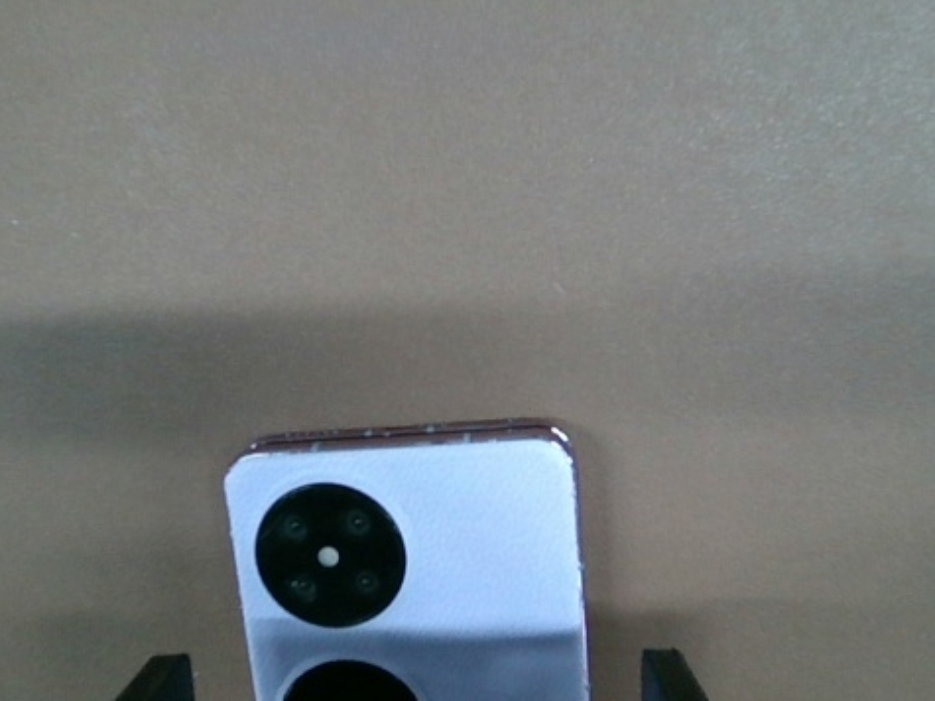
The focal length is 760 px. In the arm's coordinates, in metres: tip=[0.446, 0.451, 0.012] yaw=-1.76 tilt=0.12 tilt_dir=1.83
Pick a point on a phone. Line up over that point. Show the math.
Phone: at (410, 558)
Where the gripper would land: (419, 666)
Gap right in the picture ≈ 0.000 m
Gap up in the picture ≈ 0.027 m
Picture right, in the arm's axes = (cos(yaw), sin(yaw)) = (cos(-1.76), sin(-1.76)) = (-0.188, -0.982)
Picture up, in the arm's axes = (-sin(yaw), cos(yaw)) = (0.982, -0.188)
Move = gap right × picture right + gap up × picture up = 0.000 × (-0.188, -0.982) + 0.027 × (0.982, -0.188) = (0.027, -0.005) m
Target = tip + move = (0.446, 0.451) + (0.027, -0.005) = (0.473, 0.446) m
Distance to move = √(0.027² + (-0.005)²) = 0.027 m
Lined up before the move (within 0.02 m)? 0.027 ≥ 0.02, so no
